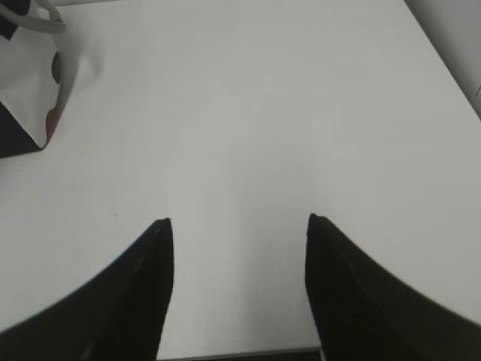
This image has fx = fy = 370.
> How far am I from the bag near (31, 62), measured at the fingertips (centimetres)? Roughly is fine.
43
